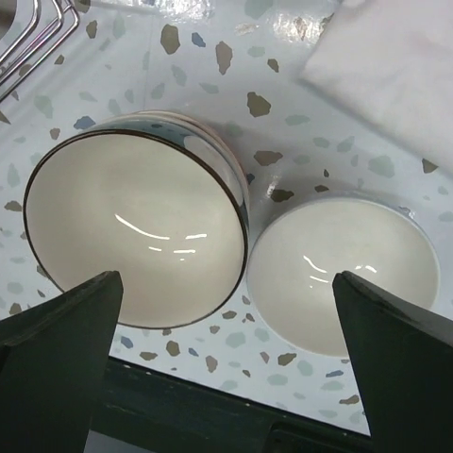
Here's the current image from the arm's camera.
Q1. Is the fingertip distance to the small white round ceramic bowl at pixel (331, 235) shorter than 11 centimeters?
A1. No.

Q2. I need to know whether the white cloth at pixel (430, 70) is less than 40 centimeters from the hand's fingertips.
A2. Yes.

